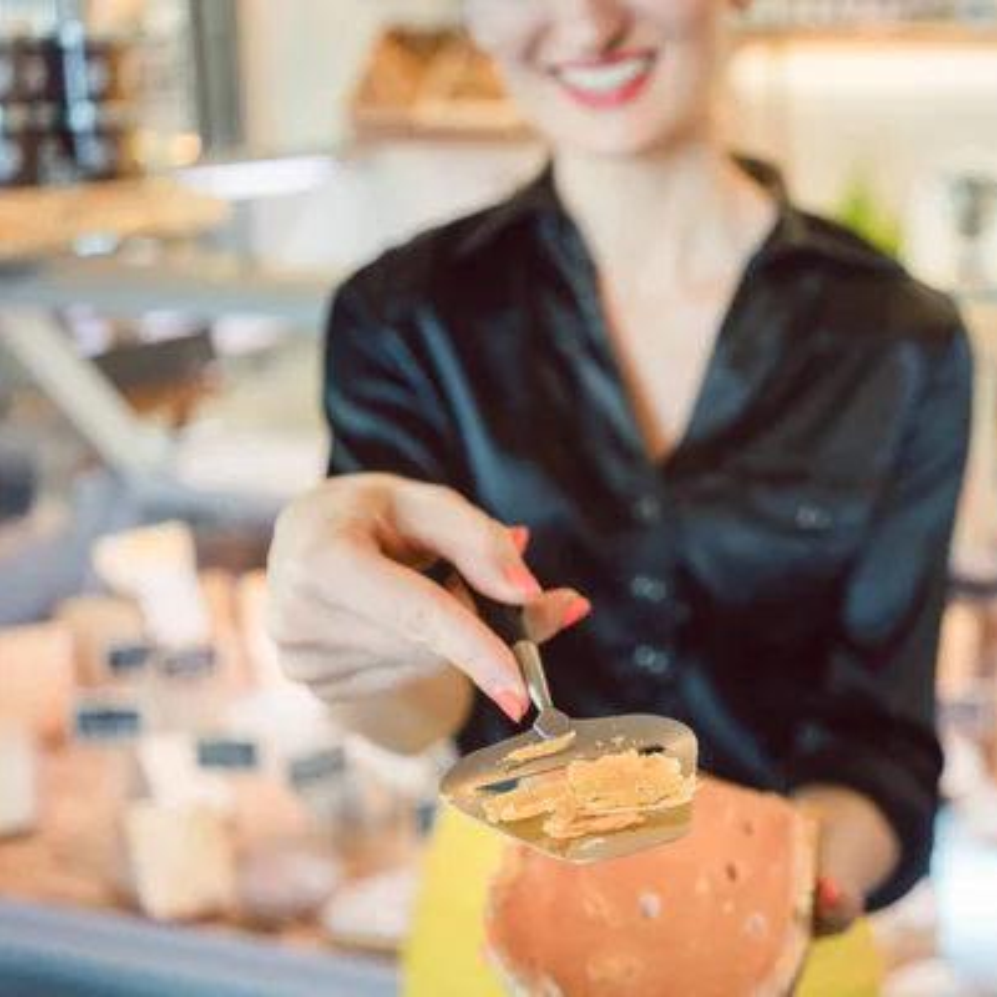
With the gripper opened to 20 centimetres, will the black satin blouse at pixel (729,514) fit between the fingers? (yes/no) no
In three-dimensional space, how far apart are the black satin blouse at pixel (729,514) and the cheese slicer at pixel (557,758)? approximately 0.369 metres
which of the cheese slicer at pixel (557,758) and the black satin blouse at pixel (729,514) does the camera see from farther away the black satin blouse
